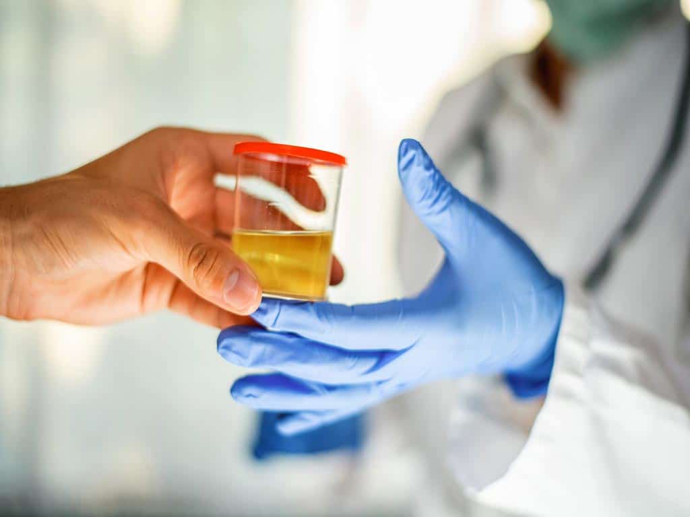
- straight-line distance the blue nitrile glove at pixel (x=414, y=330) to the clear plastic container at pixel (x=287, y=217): 81 mm
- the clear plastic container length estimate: 72 mm
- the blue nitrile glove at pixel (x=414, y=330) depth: 395 mm
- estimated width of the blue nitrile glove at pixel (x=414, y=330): 117 mm
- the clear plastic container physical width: 47 mm
